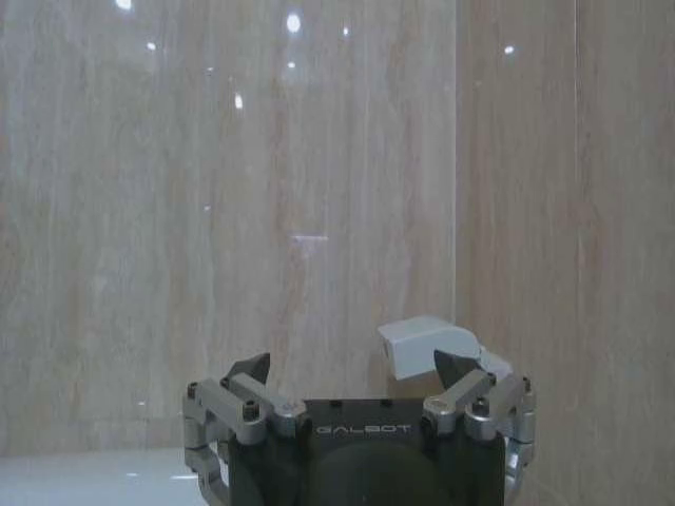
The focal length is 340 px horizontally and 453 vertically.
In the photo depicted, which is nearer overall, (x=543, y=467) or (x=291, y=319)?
(x=543, y=467)

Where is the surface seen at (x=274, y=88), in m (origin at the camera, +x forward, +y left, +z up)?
(0.491, 0.096, 0.192)

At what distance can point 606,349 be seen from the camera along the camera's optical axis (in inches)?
11.79

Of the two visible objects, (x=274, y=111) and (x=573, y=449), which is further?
(x=274, y=111)

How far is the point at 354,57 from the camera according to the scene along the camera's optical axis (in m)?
0.510

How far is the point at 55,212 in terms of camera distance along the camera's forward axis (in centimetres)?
43.6

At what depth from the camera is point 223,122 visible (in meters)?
0.477

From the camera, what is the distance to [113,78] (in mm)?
464

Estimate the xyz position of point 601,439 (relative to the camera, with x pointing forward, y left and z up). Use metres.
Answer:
(0.304, -0.231, -0.115)

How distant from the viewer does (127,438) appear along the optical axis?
42.4 centimetres

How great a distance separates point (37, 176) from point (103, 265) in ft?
0.403

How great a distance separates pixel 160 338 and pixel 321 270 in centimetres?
21.6

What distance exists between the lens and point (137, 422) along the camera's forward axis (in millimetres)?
426

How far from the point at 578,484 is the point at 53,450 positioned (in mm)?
583

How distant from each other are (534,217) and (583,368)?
135 mm

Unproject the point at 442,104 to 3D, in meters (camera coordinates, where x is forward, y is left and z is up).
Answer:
(0.519, -0.153, 0.184)

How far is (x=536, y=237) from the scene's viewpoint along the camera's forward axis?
390mm

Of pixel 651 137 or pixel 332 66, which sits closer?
pixel 651 137

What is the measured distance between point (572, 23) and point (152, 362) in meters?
0.554

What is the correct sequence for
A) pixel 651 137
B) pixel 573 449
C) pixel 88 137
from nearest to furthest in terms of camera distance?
pixel 651 137, pixel 573 449, pixel 88 137

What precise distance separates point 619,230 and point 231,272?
0.418 metres

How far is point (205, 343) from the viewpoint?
44.1 cm

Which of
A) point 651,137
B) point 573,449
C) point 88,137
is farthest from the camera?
point 88,137
